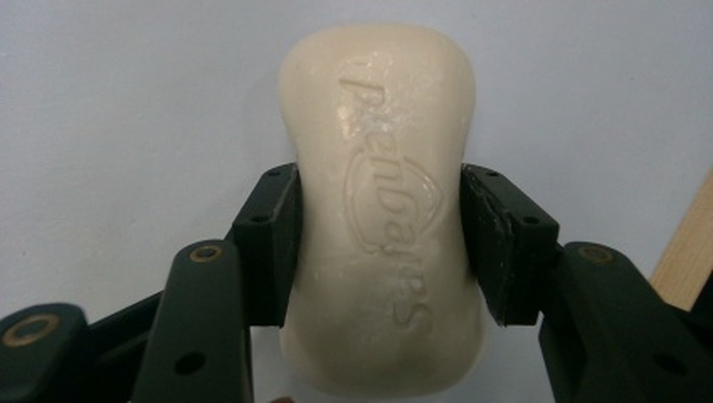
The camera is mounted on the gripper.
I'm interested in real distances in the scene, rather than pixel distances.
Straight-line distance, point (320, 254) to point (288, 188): 1.7 centimetres.
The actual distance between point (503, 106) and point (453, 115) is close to 4.0 centimetres.
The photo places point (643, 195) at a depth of 11.6 centimetres.
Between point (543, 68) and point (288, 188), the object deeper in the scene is point (543, 68).
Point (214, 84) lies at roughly 11.3 centimetres from the camera.
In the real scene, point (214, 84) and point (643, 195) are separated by 14.0 centimetres, point to point.
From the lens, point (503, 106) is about 11.6 centimetres away.
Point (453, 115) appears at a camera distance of 8.6 centimetres.
